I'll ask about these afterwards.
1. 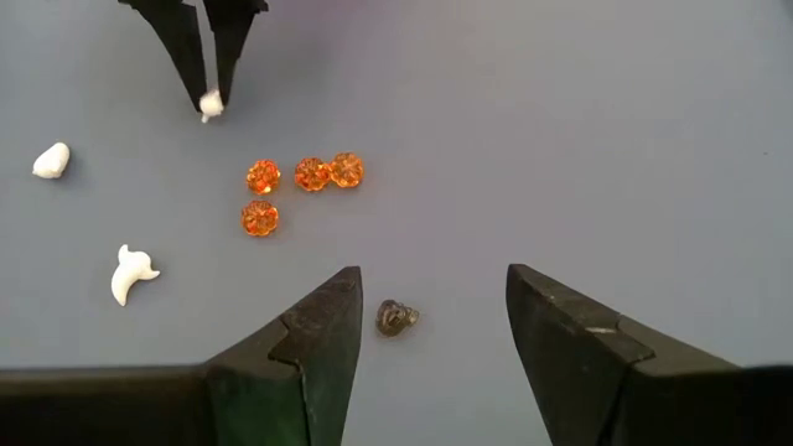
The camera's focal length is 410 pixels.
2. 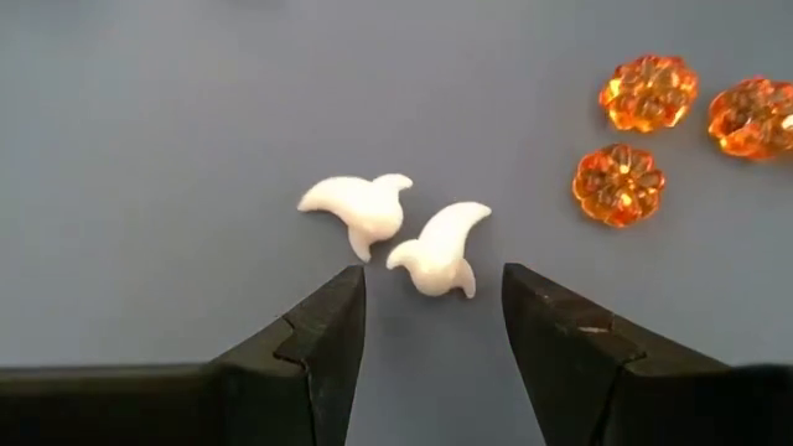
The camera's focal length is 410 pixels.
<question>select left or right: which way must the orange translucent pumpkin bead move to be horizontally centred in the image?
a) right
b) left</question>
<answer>b)</answer>
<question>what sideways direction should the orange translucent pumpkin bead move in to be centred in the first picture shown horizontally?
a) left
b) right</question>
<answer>b)</answer>
